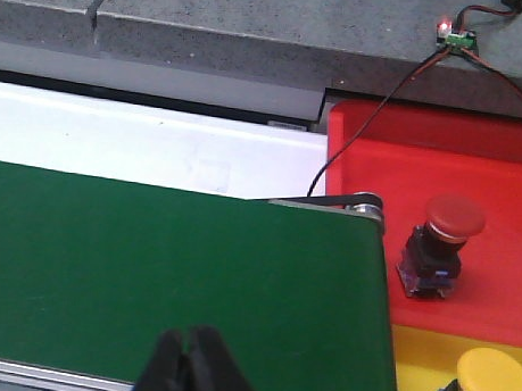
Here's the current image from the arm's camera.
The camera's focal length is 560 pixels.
(1) To reach where the yellow button @ column 497, row 385 sits, must the red tray @ column 415, row 154 move closer to the camera or farther from the camera?
Solution: Closer
(2) For grasp planning: is the width of the red button @ column 456, row 216 less than 5 cm? (yes/no)
Solution: Yes
(3) To be placed on the yellow button @ column 497, row 385, does the red button @ column 456, row 216 have to go down or up in the frame?
Solution: Down
(4) Right or left: which way would the red tray @ column 415, row 154 need to move to be horizontally centred in the frame?
Solution: Left
